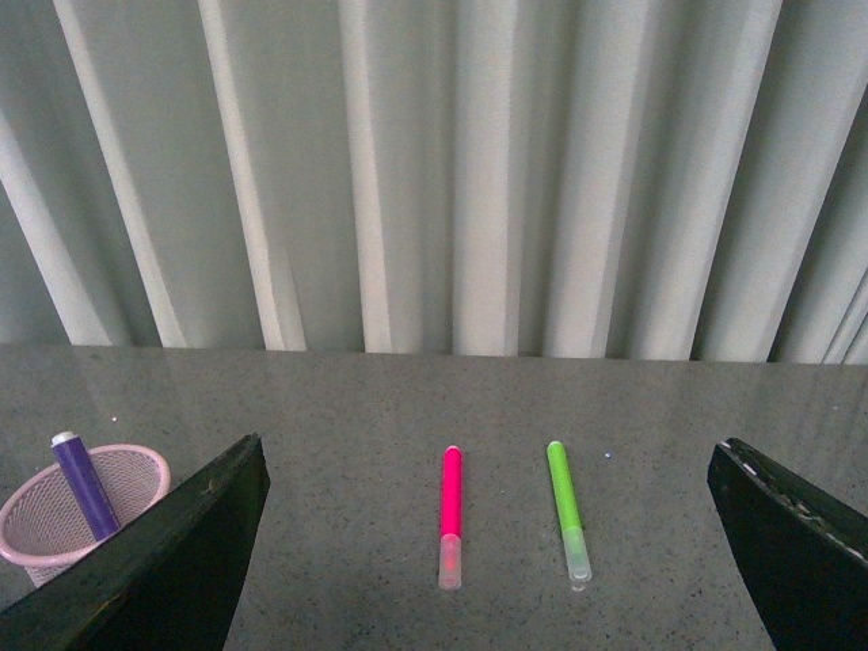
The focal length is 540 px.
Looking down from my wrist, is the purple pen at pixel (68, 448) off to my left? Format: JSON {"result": true}
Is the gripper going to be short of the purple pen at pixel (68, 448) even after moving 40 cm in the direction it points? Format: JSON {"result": false}
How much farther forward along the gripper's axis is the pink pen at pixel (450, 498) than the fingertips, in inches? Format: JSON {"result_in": 9.1}
